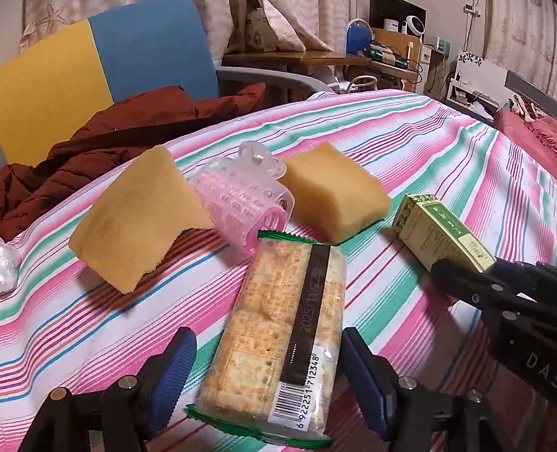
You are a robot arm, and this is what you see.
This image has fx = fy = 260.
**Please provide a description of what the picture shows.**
Several small items, including a wrapped packet, a pink translucent object and tan pieces, lie on a striped cloth near black gripper fingers, with cushions and household clutter in the background.

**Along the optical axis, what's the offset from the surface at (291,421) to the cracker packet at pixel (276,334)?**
3 cm.

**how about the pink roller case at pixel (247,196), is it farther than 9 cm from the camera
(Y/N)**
Y.

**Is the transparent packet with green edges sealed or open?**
The packet appears to be sealed.

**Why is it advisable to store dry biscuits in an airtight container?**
An airtight container keeps out moisture, which helps the biscuits remain crisp.

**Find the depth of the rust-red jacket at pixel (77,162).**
30 cm.

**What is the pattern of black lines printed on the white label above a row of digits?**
A barcode.

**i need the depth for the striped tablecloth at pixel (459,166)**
26 cm.

